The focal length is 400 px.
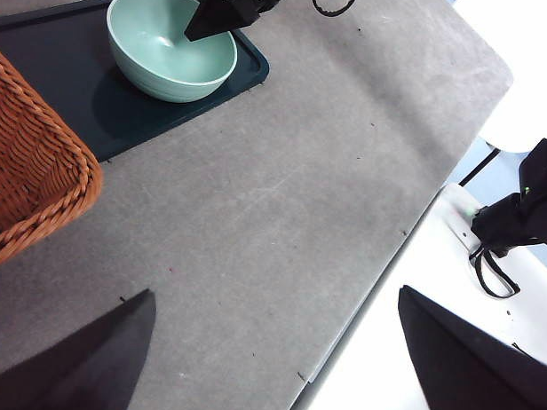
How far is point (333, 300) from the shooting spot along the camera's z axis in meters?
0.39

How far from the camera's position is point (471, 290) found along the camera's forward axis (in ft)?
1.59

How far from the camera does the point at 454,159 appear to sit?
1.981 feet

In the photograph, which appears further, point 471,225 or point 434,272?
point 471,225

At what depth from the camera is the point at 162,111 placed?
15.92 inches

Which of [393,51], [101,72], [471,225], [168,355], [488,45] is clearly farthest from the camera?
[488,45]

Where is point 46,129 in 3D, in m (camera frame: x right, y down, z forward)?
(-0.157, -0.053, 0.282)

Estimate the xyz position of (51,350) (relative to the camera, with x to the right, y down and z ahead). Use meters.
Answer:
(-0.047, 0.031, 0.088)

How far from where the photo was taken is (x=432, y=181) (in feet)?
1.81

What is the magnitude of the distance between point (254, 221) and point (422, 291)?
208mm

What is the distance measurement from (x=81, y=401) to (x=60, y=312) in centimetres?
23.3

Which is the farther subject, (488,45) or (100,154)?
(488,45)

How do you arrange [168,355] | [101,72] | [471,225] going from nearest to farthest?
1. [168,355]
2. [101,72]
3. [471,225]

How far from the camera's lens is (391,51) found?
0.67m

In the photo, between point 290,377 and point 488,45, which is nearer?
point 290,377

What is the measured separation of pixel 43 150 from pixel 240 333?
0.20 metres

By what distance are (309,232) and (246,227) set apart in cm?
7.1

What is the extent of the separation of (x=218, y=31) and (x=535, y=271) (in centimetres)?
52.1

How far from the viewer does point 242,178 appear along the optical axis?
0.41 m

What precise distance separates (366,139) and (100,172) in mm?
353

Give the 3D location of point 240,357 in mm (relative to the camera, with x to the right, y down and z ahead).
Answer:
(-27, 124, 329)

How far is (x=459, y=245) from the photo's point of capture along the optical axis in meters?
0.51

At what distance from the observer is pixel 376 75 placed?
2.015 ft
